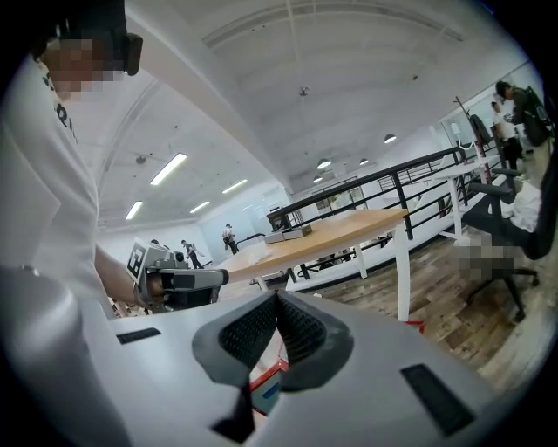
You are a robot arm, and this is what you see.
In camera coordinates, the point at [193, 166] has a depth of 368 cm.
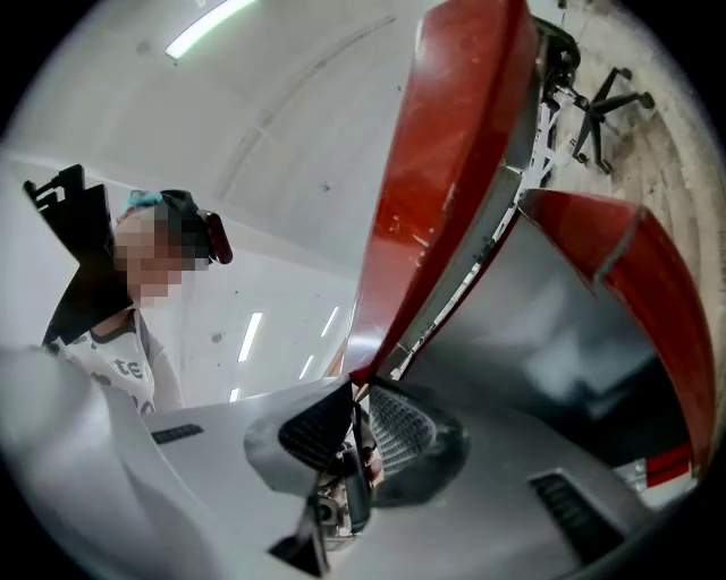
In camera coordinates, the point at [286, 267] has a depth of 397 cm.
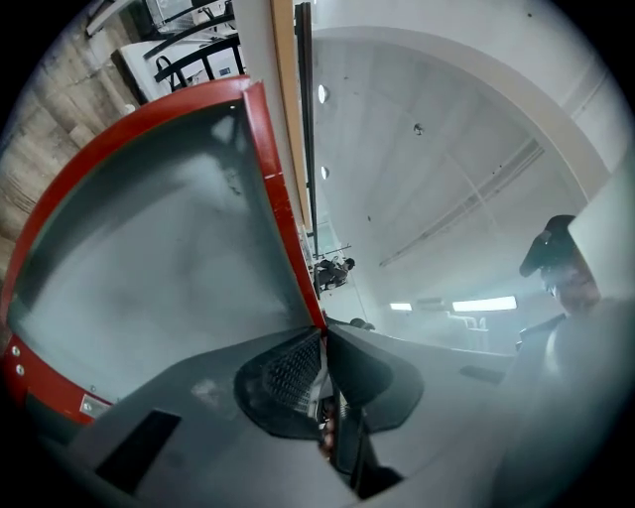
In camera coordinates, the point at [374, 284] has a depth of 545 cm.
